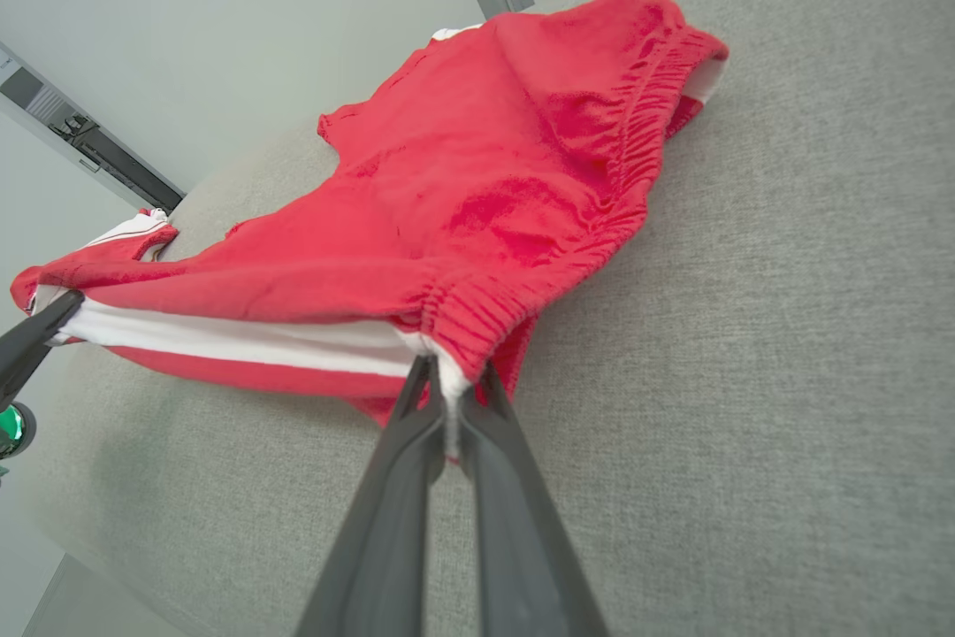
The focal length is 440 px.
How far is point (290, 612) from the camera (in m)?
0.181
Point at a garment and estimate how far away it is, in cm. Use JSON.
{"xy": [479, 204], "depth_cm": 17.1}
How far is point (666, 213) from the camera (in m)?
0.166
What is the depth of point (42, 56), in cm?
90.3
